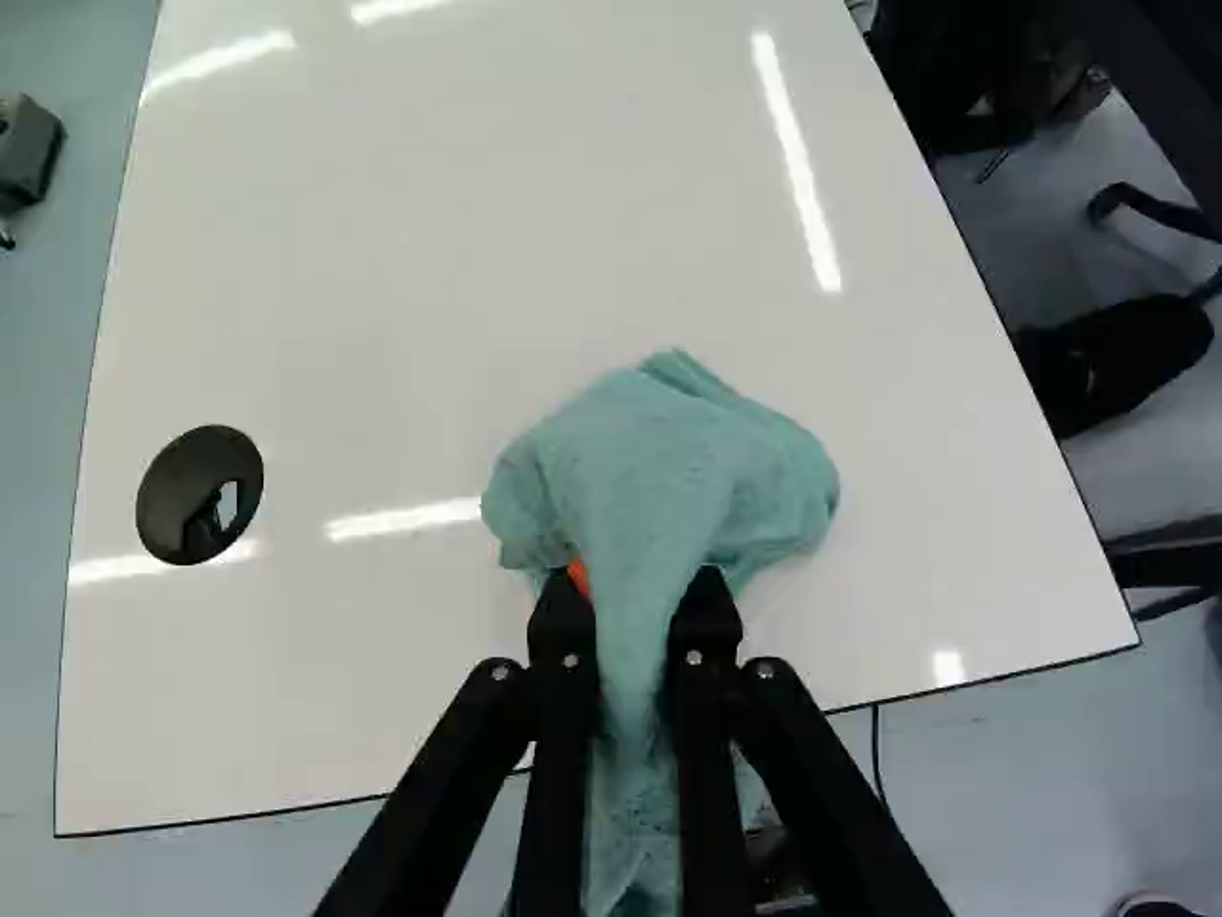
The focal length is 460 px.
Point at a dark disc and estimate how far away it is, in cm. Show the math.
Pixel: (197, 493)
Opposite edges: (146, 549), (252, 442)
Apparent size = sqrt((252 - 146)^2 + (549 - 442)^2) = 151 px
Real size ≈ 8.7 cm
Distance = focal length * real size / apparent size = 460 * 8.7 / 151 = 26.5 cm
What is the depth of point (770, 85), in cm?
32.4
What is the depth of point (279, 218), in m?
0.322
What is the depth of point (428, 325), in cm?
29.4
